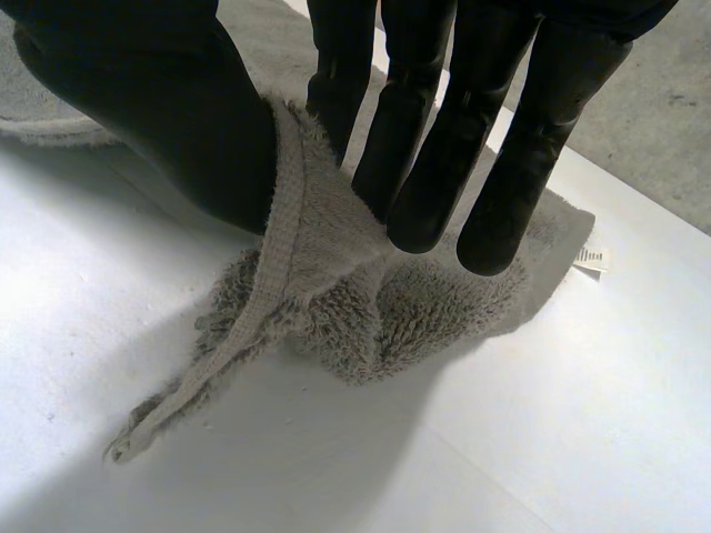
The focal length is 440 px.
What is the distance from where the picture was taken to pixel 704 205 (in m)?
0.54

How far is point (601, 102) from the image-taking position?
54.7cm

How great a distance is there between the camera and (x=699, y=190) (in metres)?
0.54

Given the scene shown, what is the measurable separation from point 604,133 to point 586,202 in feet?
0.43

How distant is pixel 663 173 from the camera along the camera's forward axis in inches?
21.52

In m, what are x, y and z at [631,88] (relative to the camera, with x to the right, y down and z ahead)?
(0.340, -0.213, 0.527)

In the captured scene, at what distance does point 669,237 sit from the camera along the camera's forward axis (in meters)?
0.48

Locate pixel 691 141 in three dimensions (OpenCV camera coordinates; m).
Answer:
(0.408, -0.146, 0.520)

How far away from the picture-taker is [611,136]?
1.827 ft

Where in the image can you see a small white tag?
(591, 260)

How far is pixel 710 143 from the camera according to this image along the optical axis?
0.51 metres

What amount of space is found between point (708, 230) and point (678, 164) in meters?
0.09

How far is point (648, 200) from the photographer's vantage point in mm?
549
